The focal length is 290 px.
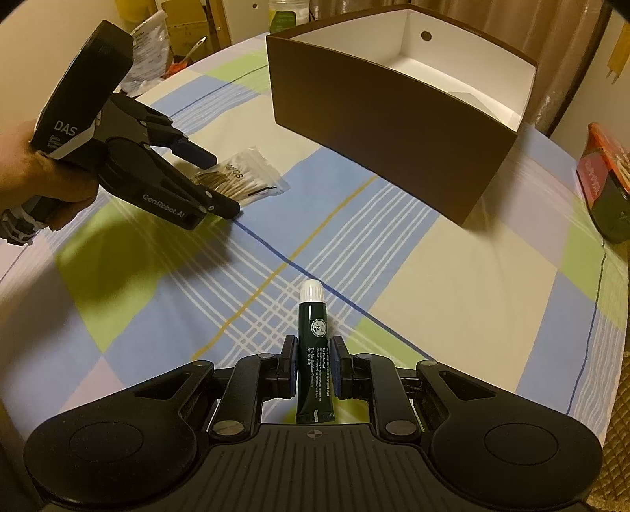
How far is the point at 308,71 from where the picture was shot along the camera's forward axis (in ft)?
0.73

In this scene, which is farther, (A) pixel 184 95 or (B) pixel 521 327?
(A) pixel 184 95

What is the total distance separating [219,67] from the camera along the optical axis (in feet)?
1.28

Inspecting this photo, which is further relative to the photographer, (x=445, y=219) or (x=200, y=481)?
(x=445, y=219)

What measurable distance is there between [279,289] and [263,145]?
0.17m

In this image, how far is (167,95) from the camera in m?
0.36

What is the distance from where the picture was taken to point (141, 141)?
0.556 ft

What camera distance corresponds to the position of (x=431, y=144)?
0.21m

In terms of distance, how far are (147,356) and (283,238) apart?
14.7 centimetres

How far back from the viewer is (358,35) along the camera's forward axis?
0.30 meters

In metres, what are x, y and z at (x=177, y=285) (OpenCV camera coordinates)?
(-0.111, 0.011, 0.220)

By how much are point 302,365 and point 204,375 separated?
56 millimetres

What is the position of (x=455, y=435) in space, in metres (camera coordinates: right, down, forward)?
(0.031, 0.035, 0.052)

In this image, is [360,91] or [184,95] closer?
[360,91]

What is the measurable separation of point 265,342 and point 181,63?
111.3cm

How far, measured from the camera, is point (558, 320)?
20.8 centimetres

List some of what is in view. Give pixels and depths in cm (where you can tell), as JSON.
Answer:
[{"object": "dark green tube", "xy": [314, 355], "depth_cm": 12.9}, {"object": "red-topped carton", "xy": [606, 185]}]

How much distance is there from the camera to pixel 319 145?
0.30 m
